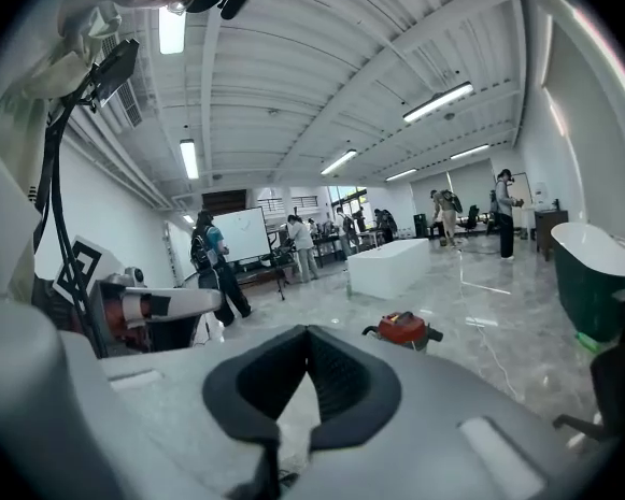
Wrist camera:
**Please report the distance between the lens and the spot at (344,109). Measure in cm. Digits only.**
207

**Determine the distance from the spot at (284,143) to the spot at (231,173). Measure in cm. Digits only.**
157

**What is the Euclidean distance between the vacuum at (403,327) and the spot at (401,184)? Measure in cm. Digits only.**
575

